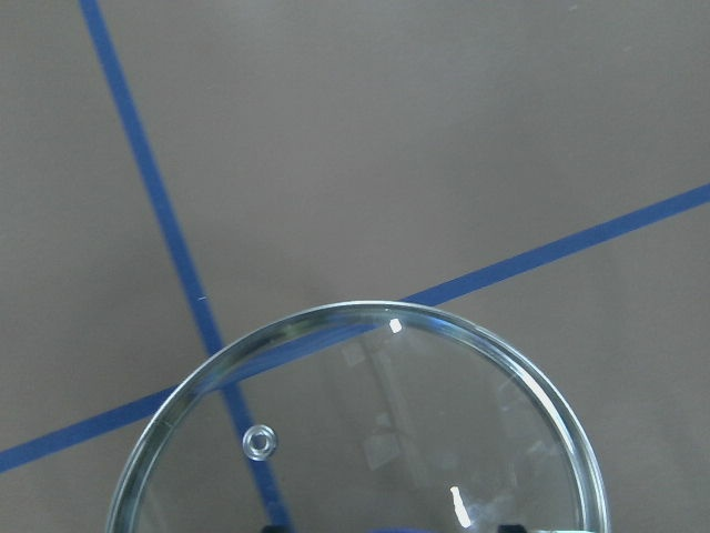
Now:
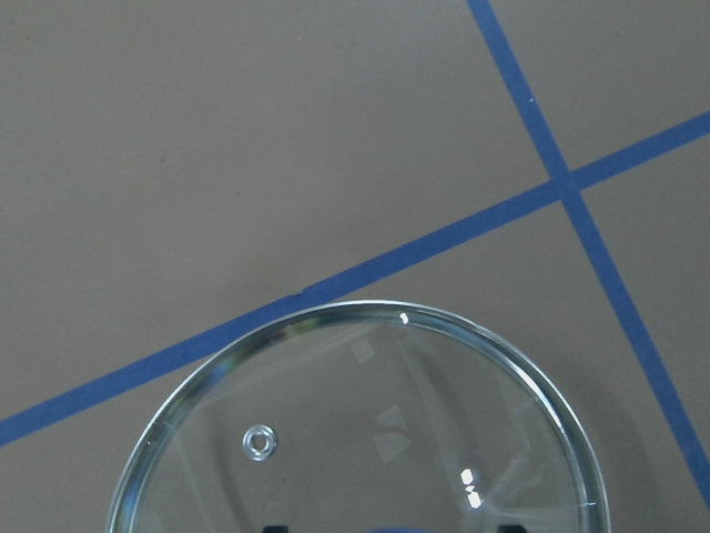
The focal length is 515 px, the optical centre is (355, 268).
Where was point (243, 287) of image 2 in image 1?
out of view
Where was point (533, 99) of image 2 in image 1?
[201, 297]
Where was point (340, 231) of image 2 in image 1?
[14, 409]
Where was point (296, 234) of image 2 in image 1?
out of view
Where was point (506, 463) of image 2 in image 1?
out of view
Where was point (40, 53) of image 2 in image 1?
out of view
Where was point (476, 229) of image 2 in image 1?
[135, 412]
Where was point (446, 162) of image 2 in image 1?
[116, 351]
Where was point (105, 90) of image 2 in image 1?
out of view
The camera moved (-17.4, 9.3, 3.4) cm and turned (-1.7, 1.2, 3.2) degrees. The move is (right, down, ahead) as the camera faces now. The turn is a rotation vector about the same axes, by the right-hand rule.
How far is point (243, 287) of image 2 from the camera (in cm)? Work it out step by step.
In image 1: out of view, so can't triangulate
Depth ≈ 22.9 cm
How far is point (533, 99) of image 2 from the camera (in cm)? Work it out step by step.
In image 1: (201, 297)
Lens distortion: small
Without the rotation = (201, 297) rotated by (1.7, -1.2, -3.2) degrees = (191, 291)
Parallax in x = 191 - 533 = -342 px
Pixels from centre = 191 - 355 = -164 px
Depth = (focal length · move right - pixels from centre · move ahead) / parallax = (515 · (-17.4) - (-164) · 3.4) / (-342) = (-8961 - (-557.6)) / (-342) = -8403.4 / (-342) = 24.6 cm
